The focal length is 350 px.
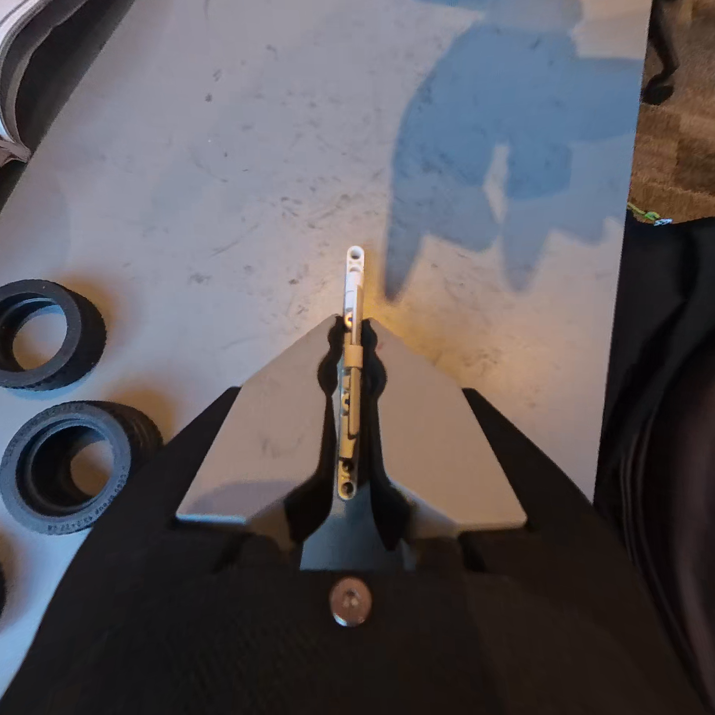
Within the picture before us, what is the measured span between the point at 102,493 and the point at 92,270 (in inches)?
3.71

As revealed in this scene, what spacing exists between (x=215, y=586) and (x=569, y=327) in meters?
0.167

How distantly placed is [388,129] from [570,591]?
7.53 inches

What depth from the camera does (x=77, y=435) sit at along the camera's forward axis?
0.137m

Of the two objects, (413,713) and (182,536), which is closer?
(413,713)

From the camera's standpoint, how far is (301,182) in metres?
0.166

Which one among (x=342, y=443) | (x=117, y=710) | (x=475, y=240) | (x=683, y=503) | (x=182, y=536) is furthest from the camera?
(x=683, y=503)

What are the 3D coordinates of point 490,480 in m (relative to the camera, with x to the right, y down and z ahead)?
(0.027, 0.025, 0.072)

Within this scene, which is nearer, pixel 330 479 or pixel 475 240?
pixel 330 479

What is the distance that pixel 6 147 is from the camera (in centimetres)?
14.8

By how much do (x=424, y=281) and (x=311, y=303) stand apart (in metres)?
0.052

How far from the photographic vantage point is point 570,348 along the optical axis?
0.159 m

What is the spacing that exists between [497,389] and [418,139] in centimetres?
12.7

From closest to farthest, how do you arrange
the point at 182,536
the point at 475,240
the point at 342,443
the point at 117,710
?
the point at 117,710 < the point at 182,536 < the point at 342,443 < the point at 475,240

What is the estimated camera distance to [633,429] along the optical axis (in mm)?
236

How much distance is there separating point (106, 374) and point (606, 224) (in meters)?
0.236

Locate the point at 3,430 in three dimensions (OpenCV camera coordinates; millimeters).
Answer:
(-138, 28, 138)

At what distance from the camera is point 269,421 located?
0.084 meters

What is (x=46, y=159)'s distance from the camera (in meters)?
0.160

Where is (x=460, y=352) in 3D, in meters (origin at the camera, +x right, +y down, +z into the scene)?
(0.046, -0.002, 0.156)

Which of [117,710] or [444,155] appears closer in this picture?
[117,710]

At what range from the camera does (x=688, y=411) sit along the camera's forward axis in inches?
8.48

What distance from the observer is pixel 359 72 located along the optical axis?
0.179m
